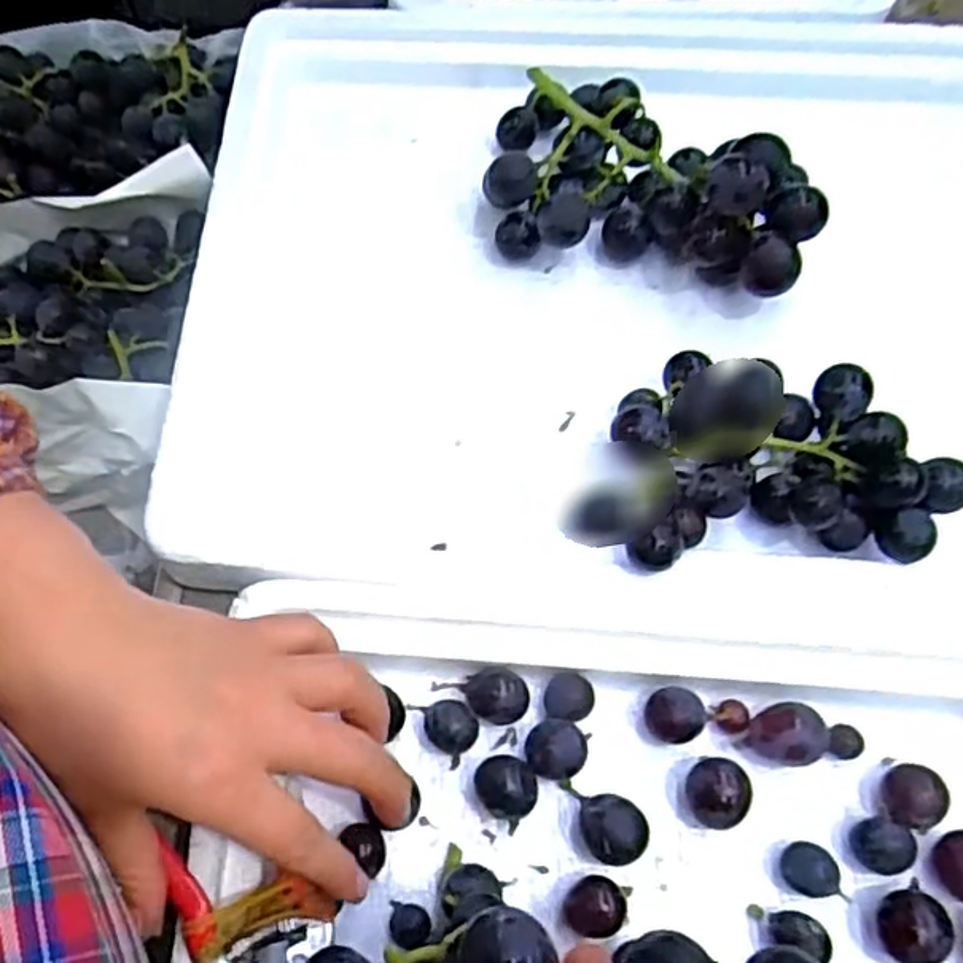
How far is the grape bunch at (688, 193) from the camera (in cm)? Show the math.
Endpoints: (486, 169), (829, 219)
Real size ≈ 18.4 cm
Apparent size = √((829 - 486)² + (219 - 169)²) = 347 px
Focal length ≈ 910 px
Distance = focal length · real size / apparent size = 910 · 18.4 / 347 = 48.3 cm
